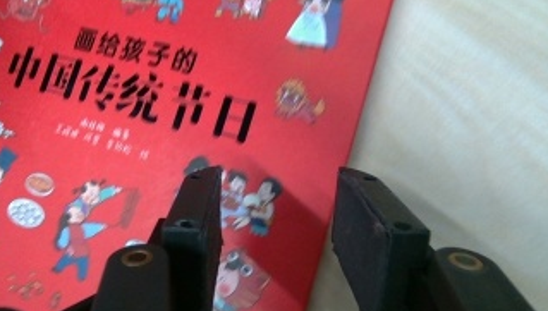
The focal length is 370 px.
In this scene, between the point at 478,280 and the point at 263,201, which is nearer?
the point at 478,280

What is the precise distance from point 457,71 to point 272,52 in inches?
2.53

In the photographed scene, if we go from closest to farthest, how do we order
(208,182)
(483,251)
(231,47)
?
(208,182)
(483,251)
(231,47)

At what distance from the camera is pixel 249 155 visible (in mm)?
136

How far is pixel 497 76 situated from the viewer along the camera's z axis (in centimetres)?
13.2

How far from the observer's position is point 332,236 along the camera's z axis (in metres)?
0.123

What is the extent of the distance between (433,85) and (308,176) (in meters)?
0.053

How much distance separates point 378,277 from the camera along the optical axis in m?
0.073

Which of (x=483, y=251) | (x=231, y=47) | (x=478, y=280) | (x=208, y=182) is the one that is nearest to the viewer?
(x=478, y=280)

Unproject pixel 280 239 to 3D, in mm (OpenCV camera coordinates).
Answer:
(2, 29, 130)

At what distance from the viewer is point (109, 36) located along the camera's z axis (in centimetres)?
14.9

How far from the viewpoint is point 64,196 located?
0.458 ft

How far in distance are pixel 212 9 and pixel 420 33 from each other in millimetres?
77

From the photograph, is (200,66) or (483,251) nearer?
(483,251)

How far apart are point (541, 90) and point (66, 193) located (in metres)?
0.172

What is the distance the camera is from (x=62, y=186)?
0.461 feet

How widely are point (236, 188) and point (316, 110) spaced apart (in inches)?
1.57

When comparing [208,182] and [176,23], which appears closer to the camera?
[208,182]

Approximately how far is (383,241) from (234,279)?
7.3cm

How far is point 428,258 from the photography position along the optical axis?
72mm

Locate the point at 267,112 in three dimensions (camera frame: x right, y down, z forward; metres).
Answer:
(-0.003, -0.016, 0.137)

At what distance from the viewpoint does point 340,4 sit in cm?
14.0

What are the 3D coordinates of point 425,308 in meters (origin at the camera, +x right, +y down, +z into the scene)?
(0.027, 0.028, 0.069)
